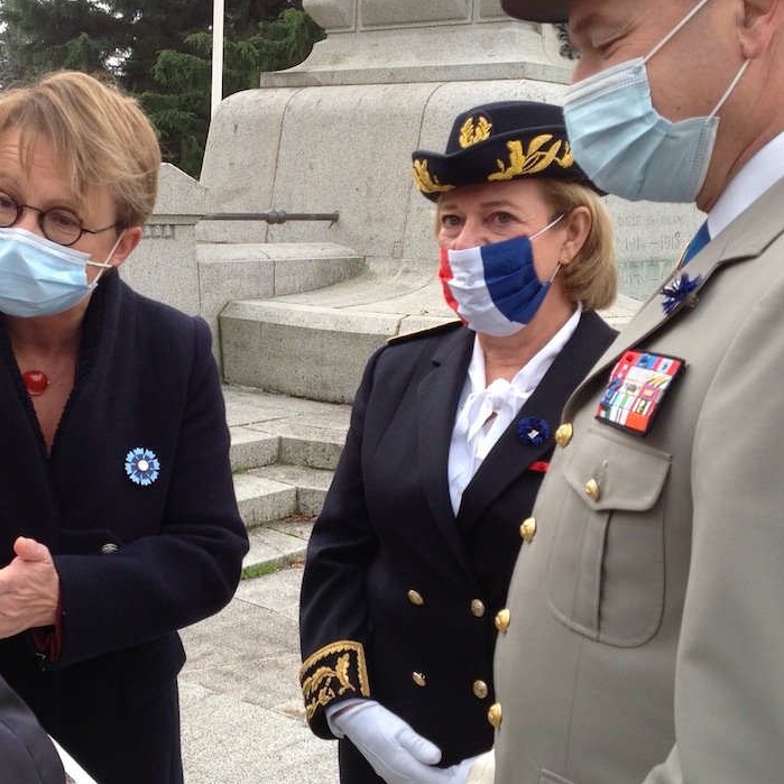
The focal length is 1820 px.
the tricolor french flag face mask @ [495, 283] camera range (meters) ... 2.04
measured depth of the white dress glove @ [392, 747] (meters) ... 1.95
